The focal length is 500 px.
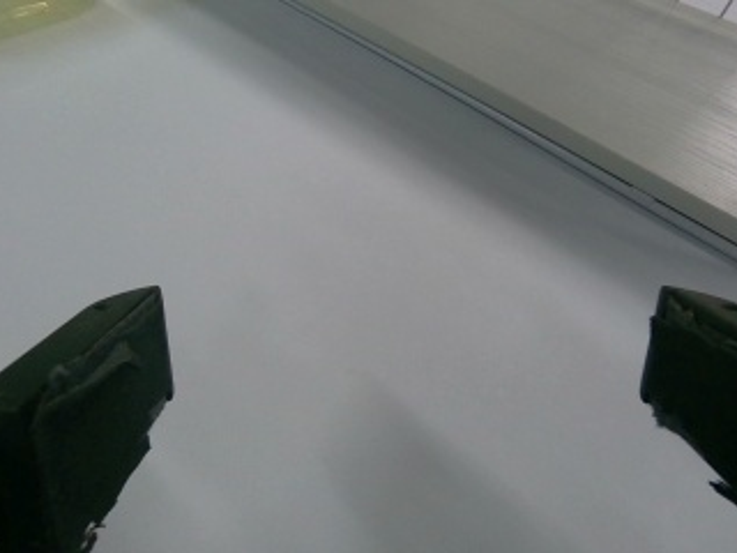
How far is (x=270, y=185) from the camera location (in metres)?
0.203

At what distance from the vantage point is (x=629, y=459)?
0.485 feet

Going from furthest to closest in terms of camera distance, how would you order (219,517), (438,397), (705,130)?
(705,130) > (438,397) > (219,517)

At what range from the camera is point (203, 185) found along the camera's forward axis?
7.92 inches

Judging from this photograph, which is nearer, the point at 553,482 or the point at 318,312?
the point at 553,482

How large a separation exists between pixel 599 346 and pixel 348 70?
0.576 feet

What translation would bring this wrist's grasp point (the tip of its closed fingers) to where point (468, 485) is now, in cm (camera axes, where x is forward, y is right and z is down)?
(2.9, 2.1, 5.2)

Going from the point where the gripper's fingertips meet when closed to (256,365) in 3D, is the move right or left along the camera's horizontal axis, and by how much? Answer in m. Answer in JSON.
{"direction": "left", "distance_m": 0.042}

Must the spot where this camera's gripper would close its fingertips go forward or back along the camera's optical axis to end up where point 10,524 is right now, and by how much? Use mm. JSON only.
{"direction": "back", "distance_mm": 54}

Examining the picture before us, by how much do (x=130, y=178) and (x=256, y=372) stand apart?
103 mm

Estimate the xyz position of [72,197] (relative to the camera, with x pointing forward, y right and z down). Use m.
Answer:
(0.194, -0.116, -0.031)

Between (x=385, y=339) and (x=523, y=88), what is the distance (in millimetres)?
137

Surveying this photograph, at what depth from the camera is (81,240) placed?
182 mm

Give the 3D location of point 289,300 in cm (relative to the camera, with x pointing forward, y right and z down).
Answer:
(17.2, -2.7, 0.8)

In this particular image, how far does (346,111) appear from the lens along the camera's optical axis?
0.233 meters

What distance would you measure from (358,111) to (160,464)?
0.169 meters

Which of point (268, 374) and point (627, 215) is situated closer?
point (268, 374)

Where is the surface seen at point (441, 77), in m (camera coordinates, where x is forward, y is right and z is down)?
(0.239, 0.035, -0.095)

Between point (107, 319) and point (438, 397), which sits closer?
point (107, 319)

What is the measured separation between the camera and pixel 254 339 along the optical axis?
0.163 m

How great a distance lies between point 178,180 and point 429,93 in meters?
0.126

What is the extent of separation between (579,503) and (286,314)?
0.104 metres

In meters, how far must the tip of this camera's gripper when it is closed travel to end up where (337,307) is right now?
0.062

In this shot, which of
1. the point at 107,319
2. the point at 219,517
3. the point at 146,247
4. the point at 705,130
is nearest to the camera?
the point at 107,319

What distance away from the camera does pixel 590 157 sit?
209 millimetres

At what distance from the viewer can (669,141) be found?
209 mm

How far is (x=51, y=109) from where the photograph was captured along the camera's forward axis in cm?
22.3
